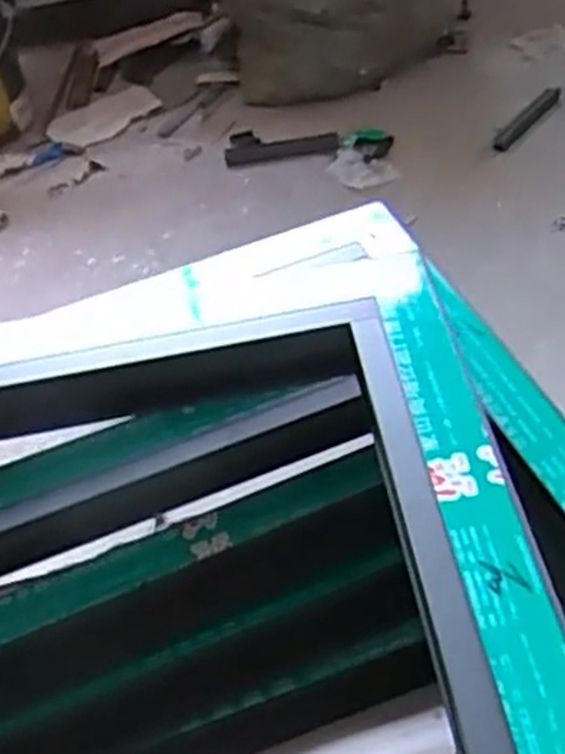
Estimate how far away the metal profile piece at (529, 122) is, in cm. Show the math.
Edges: (492, 149), (560, 88)
Real span ≈ 16.1 cm
Span in pixels = √((560 − 492)² + (149 − 88)²) = 91 px
Focal length ≈ 920 px
Distance from the camera = focal length × real span ÷ span in pixels = 920 × 16.1 ÷ 91 = 162.8 cm
